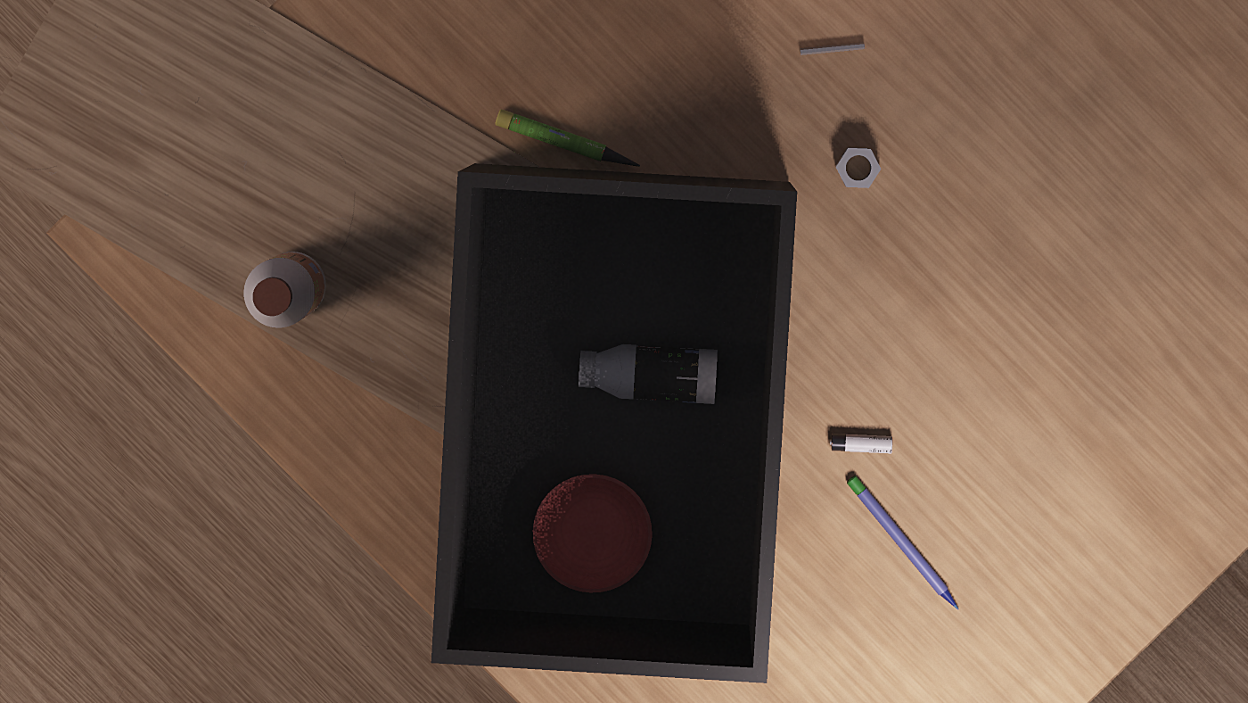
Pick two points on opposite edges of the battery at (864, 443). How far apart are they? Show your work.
True size ≈ 5.1 cm
Edge pixels: (830, 442), (891, 444)
Size in pixels = sqrt((891 - 830)^2 + (444 - 442)^2) = 61 px
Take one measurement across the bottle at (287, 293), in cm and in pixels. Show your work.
True size ≈ 5.4 cm
Edge pixels: (266, 261), (303, 317)
Size in pixels = sqrt((303 - 266)^2 + (317 - 261)^2) = 67 px
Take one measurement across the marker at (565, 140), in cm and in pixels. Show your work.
True size ≈ 12.3 cm
Edge pixels: (498, 117), (639, 165)
Size in pixels = sqrt((639 - 498)^2 + (165 - 117)^2) = 149 px
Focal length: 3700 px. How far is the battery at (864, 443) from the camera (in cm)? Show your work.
Depth = focal length * true size / size in pixels = 3700 * 5.1 / 61 = 309.3 cm
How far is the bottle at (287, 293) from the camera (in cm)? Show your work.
Depth = focal length * true size / size in pixels = 3700 * 5.4 / 67 = 298.2 cm
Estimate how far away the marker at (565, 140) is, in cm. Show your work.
Depth = focal length * true size / size in pixels = 3700 * 12.3 / 149 = 305.4 cm
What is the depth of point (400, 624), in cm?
375.3
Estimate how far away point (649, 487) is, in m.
3.063
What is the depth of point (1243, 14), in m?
3.029
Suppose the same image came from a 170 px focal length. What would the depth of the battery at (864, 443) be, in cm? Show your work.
Depth = focal length * true size / size in pixels = 170 * 5.1 / 61 = 14.2 cm
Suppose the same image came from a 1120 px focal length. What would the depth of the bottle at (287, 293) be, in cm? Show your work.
Depth = focal length * true size / size in pixels = 1120 * 5.4 / 67 = 90.3 cm
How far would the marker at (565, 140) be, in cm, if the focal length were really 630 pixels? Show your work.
Depth = focal length * true size / size in pixels = 630 * 12.3 / 149 = 52.0 cm
